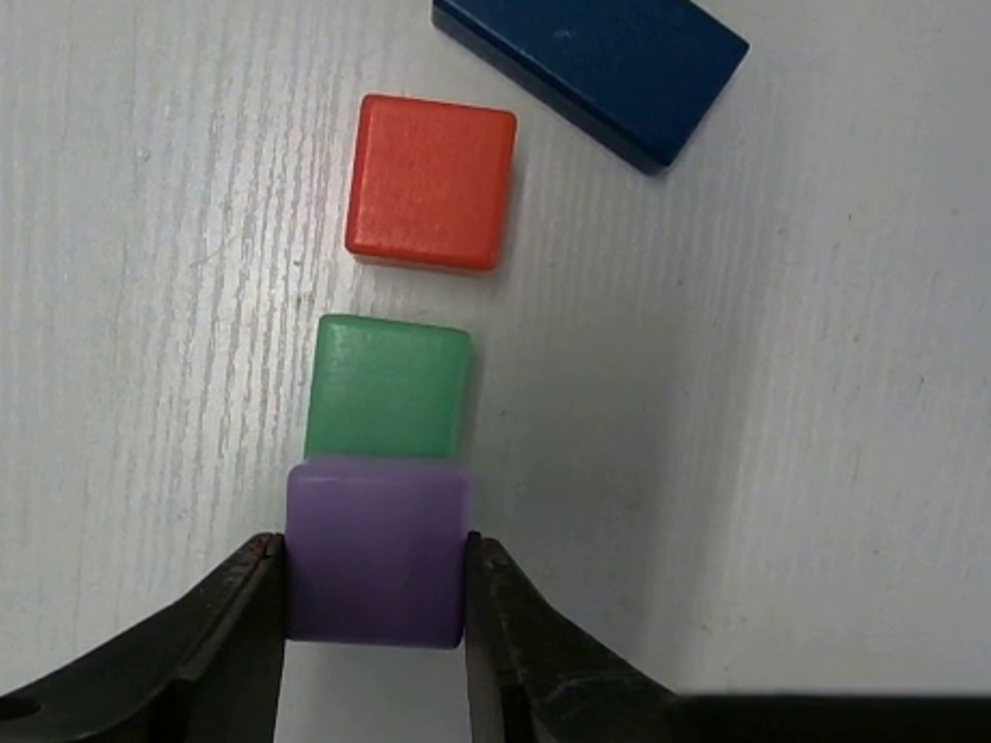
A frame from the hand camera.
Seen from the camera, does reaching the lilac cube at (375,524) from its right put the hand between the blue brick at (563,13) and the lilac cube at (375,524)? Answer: yes
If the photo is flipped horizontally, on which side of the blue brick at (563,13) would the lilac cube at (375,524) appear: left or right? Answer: right
